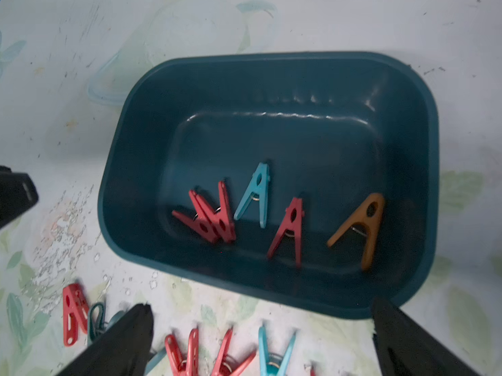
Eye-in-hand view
Query: Leave the rightmost of the two items and take the other. Which one gets taken, the red clothespin at pixel [75, 304] or the light blue clothespin at pixel [258, 186]?
Result: The red clothespin.
Query: Were this image turned on its side counterclockwise, would the orange clothespin at pixel [366, 216] be shown below or above the light blue clothespin at pixel [258, 186]?
Result: Above.
Query: On which side should I place a label so it stays clear of the red clothespin at pixel [75, 304], right or left?
Result: Right.
